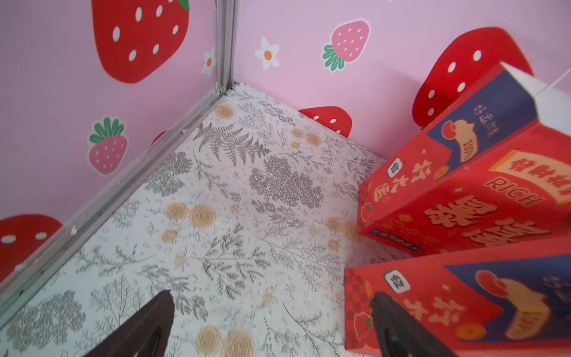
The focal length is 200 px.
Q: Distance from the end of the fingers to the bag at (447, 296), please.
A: 0.191 m
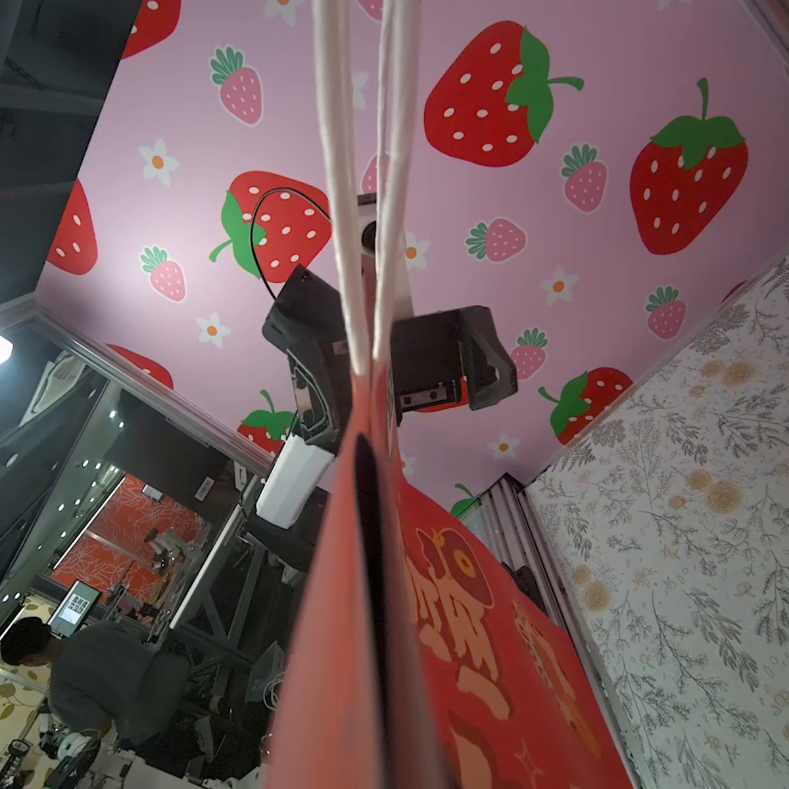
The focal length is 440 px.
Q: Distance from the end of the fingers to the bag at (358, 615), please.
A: 0.044 m
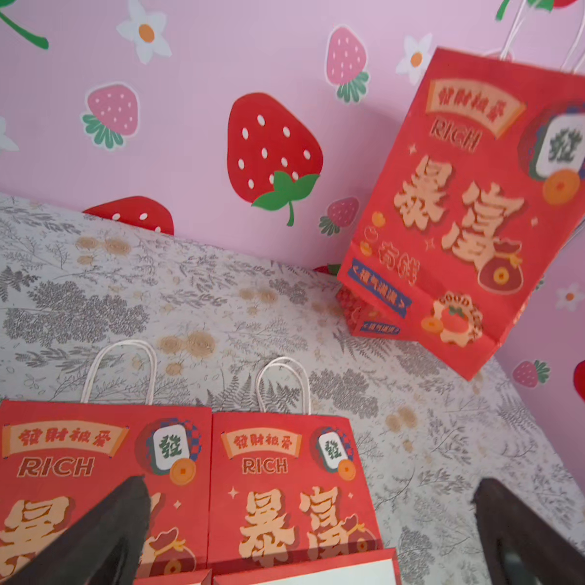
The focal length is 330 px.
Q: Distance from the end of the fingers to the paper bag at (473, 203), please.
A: 0.313 m
